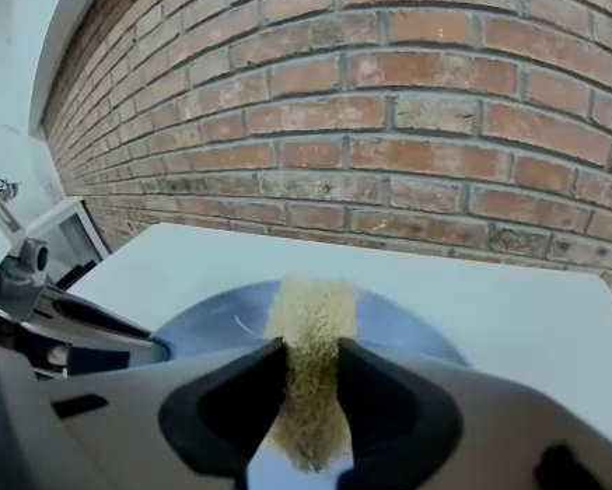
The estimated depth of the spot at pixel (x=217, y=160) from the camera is sixteen inches.
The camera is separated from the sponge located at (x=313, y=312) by four inches.
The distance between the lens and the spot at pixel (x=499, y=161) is nine inches.
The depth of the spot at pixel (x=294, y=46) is nine inches.
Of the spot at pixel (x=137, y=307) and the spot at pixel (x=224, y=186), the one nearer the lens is the spot at pixel (x=137, y=307).
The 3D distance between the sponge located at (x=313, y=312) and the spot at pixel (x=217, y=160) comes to seventeen inches.
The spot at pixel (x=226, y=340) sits seven inches from the camera.
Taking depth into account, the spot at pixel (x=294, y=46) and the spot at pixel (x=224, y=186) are twelve inches apart.
